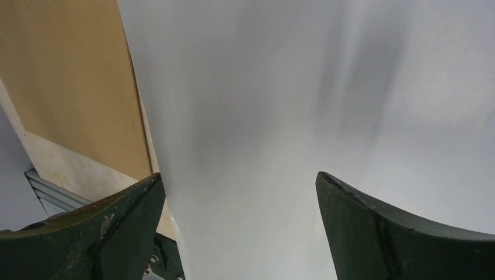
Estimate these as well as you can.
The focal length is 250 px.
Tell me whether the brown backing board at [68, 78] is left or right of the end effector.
left
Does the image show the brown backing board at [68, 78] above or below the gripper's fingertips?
above
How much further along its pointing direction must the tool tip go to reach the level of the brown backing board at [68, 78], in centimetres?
18.6
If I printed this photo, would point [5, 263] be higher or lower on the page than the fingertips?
lower
